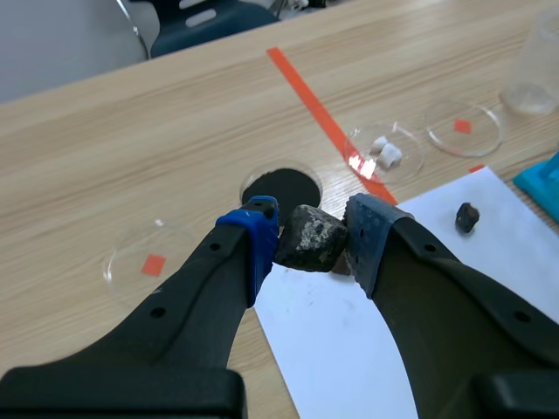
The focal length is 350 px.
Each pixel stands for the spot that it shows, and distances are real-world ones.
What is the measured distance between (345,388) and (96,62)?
1108 millimetres

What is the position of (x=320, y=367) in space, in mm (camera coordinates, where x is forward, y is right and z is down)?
(281, 32, 125)

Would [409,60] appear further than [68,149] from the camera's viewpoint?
Yes

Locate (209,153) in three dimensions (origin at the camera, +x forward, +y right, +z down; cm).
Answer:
(41.6, -8.9, -7.6)

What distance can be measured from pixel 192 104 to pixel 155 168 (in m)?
0.115

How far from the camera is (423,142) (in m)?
0.409

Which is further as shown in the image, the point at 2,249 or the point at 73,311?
the point at 2,249

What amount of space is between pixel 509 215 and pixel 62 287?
1.486ft

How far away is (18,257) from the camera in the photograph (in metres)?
0.350

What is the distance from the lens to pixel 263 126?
1.432 ft

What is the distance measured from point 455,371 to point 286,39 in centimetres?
55.4

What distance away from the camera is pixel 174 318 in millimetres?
75

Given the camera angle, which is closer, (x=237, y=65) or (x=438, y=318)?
(x=438, y=318)

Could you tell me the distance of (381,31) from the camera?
0.536 metres

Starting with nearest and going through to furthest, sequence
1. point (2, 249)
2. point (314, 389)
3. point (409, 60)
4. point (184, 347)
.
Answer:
point (184, 347) → point (314, 389) → point (2, 249) → point (409, 60)

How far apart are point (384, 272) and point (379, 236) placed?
1.3 centimetres

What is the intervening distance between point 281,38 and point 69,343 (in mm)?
495

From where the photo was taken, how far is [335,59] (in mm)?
504

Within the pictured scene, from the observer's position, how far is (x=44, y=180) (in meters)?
0.406

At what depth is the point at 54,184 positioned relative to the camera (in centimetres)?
40.1

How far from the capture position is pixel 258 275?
0.125 m

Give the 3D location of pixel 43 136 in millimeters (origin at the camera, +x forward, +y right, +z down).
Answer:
(447, -315, -104)

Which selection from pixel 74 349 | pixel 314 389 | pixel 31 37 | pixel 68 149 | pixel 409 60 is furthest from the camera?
pixel 31 37
